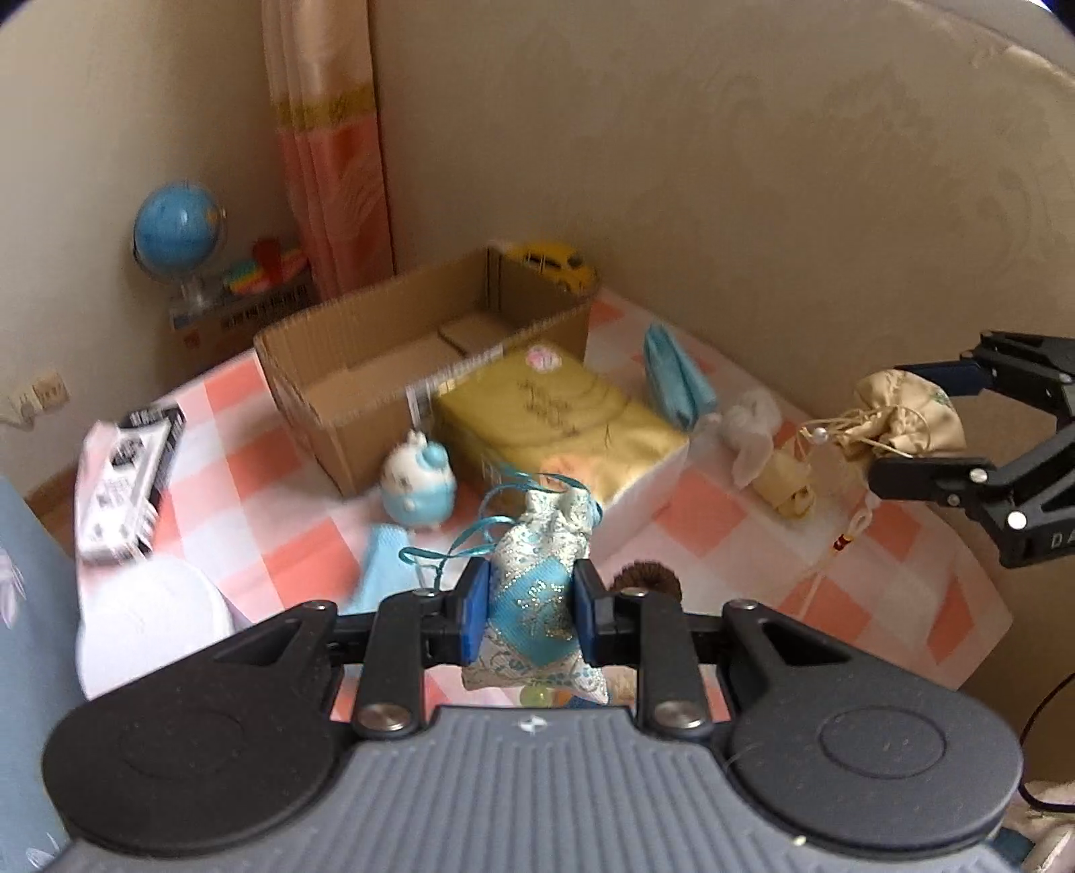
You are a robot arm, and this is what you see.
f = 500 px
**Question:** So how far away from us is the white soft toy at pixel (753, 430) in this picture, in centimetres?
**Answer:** It's about 31.5 centimetres away.

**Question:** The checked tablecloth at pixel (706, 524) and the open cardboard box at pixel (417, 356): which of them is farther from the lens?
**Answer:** Probably the open cardboard box.

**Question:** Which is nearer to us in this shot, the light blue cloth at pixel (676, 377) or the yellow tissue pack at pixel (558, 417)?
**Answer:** It looks like the yellow tissue pack is nearer.

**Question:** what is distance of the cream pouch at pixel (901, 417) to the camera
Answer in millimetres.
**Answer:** Estimated at 171 millimetres.

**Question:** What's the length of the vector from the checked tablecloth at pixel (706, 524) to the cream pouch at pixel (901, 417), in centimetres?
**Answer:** That's roughly 16.0 centimetres.

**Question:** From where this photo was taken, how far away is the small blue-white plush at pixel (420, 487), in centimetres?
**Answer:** It's 28.1 centimetres away.

